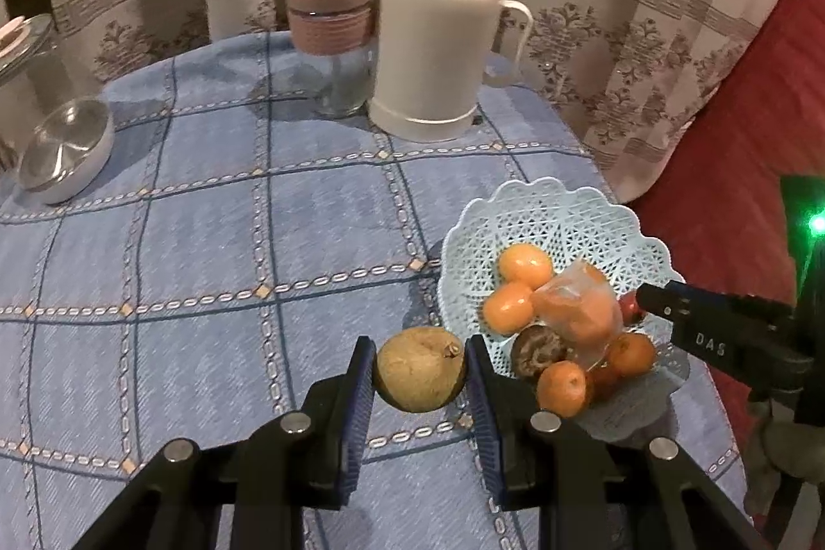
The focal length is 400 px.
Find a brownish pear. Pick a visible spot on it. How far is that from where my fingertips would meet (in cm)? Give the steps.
Where the fingertips would meet: pixel (419, 349), depth ≈ 13.1 cm
Brownish pear: pixel (420, 379), depth ≈ 11.0 cm
Forward = object depth − fingertip depth = 11.0 − 13.1 = -2.1 cm
Right of the fingertips ≈ 0.1 cm
Down from the fingertips ≈ 0.4 cm
Straight-line distance = √(forward² + right² + down²) = √((-2.1)² + 0.1² + 0.4²) = 2.1 cm
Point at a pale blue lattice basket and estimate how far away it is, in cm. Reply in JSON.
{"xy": [552, 198], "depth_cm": 33.2}
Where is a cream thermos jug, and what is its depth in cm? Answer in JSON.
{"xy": [443, 16], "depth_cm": 30.0}
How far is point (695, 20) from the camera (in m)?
0.573
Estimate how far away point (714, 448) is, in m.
0.251
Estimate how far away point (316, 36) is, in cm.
31.9
